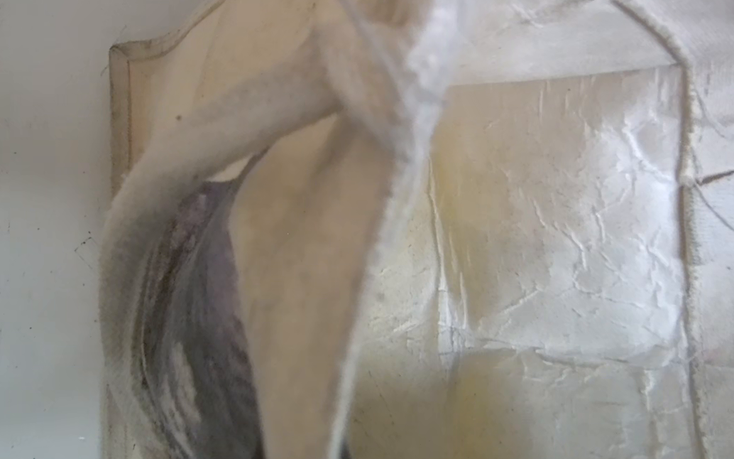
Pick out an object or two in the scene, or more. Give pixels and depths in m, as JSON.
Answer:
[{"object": "canvas", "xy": [545, 211], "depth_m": 0.278}]

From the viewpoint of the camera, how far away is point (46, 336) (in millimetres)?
266

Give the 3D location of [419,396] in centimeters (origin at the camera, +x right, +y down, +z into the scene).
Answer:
(3.2, 10.2, 34.9)

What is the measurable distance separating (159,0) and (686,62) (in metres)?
0.335

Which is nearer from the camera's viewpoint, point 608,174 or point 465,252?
point 608,174

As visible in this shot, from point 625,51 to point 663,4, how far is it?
0.107 ft

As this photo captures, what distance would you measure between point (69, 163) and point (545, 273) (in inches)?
11.88

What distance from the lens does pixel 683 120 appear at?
213 mm

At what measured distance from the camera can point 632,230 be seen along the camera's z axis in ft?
0.846

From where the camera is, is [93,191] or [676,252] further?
[93,191]

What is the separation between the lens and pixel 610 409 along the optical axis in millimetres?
297

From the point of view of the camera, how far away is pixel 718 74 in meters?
0.193

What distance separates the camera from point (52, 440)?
0.262m

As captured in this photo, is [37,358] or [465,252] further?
[465,252]

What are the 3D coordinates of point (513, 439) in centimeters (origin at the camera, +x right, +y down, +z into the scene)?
(8.2, 11.0, 31.1)

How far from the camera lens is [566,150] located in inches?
9.93

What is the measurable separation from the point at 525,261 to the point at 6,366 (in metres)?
0.304

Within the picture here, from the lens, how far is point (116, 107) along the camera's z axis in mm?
304
